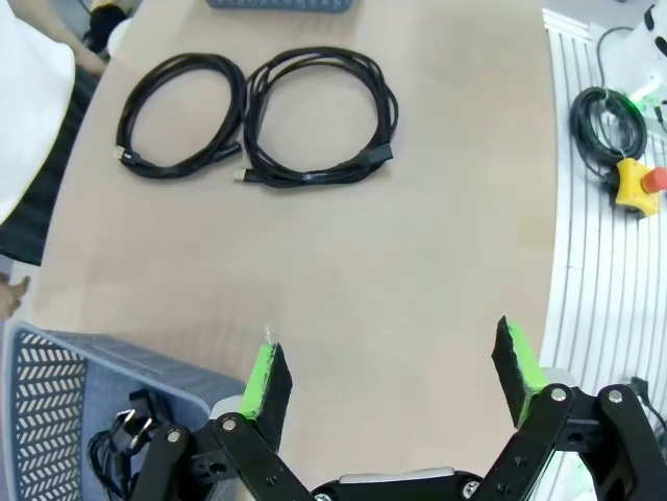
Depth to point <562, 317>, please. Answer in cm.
45.8 centimetres

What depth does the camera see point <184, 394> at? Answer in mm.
231 millimetres

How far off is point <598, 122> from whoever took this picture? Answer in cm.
49.6 centimetres

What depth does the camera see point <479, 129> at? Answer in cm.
38.2 centimetres

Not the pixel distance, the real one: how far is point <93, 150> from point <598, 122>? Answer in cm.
76.3 centimetres

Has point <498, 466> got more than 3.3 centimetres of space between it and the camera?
yep

